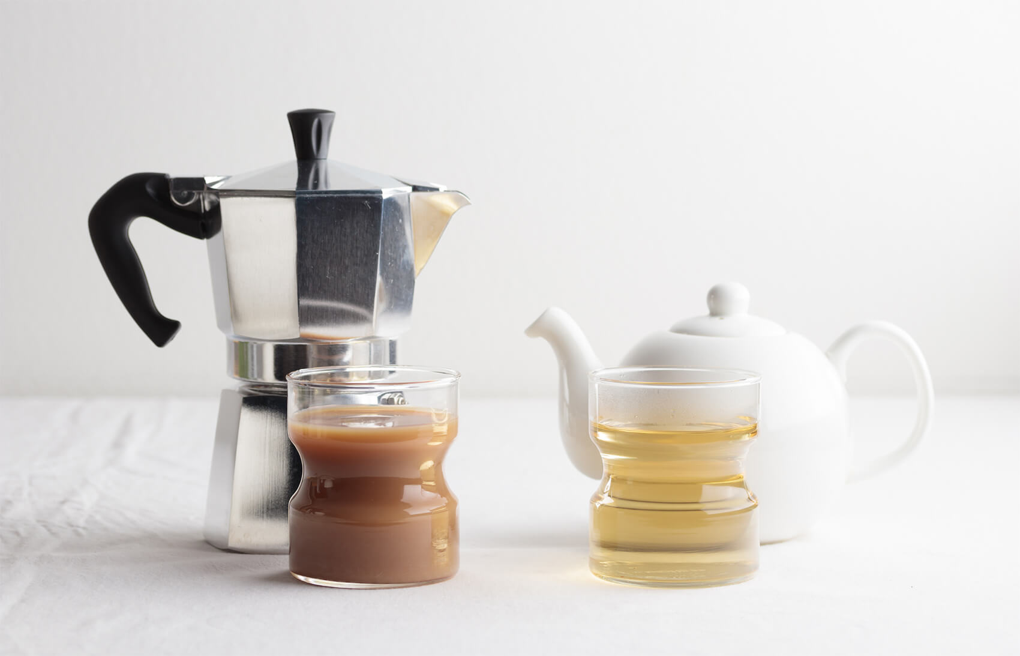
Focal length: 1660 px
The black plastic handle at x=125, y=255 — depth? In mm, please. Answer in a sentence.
The black plastic handle at x=125, y=255 has a depth from the camera of 824mm.
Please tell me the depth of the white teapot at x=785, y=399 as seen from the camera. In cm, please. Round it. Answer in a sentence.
The range from the camera to the white teapot at x=785, y=399 is 80cm.
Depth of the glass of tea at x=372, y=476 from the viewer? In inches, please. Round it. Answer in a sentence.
The range from the camera to the glass of tea at x=372, y=476 is 29in.
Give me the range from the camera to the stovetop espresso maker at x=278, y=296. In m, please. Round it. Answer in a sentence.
The stovetop espresso maker at x=278, y=296 lies at roughly 0.81m from the camera.
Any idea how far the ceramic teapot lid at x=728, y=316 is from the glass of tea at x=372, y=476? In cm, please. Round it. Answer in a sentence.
The segment joining the ceramic teapot lid at x=728, y=316 and the glass of tea at x=372, y=476 has a length of 21cm.
